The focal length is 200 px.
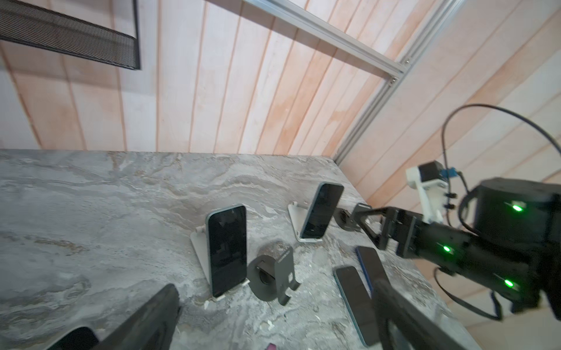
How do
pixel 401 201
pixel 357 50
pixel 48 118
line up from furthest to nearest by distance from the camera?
pixel 401 201 → pixel 357 50 → pixel 48 118

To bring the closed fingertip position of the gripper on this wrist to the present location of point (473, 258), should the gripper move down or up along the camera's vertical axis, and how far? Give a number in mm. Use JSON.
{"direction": "down", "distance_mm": 41}

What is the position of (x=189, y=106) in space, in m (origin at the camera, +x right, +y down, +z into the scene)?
(-0.207, -0.169, 0.475)

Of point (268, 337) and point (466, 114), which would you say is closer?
point (268, 337)

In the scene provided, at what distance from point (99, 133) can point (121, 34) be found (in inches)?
8.64

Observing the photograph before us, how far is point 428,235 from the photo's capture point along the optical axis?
0.947 feet

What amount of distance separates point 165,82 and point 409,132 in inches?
29.25

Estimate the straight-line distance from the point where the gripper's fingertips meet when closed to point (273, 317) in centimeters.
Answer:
32.7

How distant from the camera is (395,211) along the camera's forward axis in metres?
0.298

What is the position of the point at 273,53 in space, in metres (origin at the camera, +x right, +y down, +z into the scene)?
(-0.004, -0.290, 0.478)

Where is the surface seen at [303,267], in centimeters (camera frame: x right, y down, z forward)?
(6.6, 19.0, 45.7)

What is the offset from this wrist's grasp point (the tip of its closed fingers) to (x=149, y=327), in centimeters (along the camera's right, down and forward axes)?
(-4.5, 0.0, -2.2)

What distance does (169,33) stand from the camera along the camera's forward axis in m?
0.370

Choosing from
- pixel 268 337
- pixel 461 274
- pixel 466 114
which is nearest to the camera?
pixel 461 274

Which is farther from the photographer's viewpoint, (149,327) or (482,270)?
(482,270)

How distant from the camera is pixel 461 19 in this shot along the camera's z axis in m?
0.552

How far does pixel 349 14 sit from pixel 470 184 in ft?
1.808

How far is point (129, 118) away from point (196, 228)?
27.7 cm

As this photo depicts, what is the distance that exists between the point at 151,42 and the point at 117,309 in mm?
428

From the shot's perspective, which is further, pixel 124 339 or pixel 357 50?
pixel 357 50

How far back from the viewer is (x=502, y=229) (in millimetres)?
216

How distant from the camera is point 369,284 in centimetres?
49.1

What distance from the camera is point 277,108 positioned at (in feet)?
1.942

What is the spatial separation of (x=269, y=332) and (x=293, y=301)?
7.3 cm

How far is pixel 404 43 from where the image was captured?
2.032 feet

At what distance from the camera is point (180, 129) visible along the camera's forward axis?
1.651 ft

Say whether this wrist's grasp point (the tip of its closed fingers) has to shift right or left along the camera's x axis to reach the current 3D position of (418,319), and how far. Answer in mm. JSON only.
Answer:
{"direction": "right", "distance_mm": 50}
